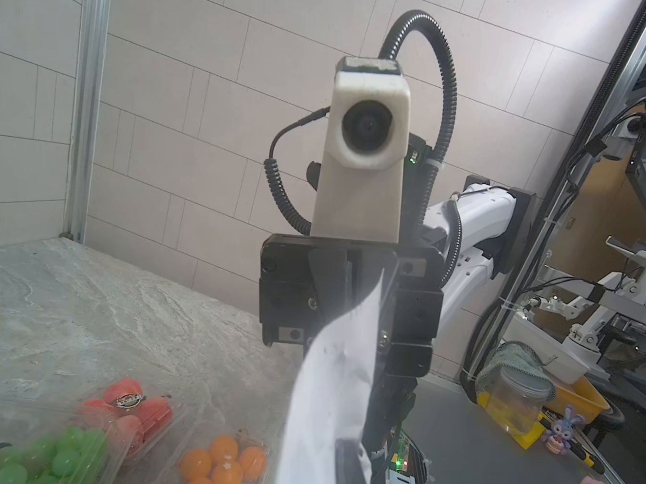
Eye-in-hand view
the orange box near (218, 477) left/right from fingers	Left 119 mm
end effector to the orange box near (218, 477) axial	140 mm
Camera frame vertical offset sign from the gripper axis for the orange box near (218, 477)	Down
